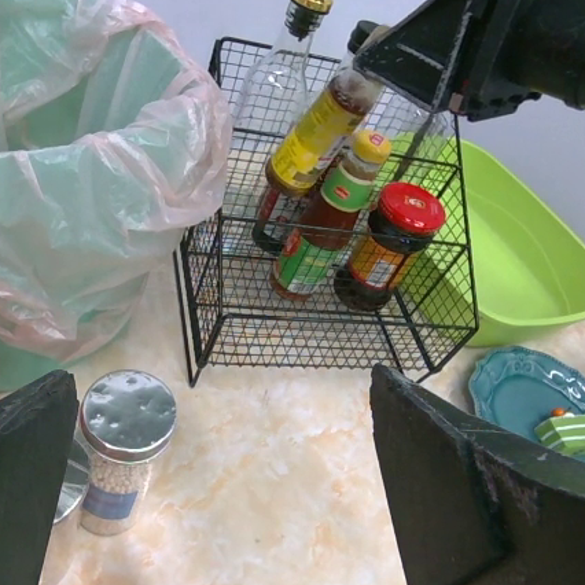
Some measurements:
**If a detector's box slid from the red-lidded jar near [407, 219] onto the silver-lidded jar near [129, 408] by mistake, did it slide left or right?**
left

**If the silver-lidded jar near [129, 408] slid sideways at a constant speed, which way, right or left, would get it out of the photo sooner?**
left

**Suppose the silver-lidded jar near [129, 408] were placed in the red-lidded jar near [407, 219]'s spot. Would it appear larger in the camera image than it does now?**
no

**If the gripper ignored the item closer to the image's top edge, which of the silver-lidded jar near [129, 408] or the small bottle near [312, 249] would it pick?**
the silver-lidded jar

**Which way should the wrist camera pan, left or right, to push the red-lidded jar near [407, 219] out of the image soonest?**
left

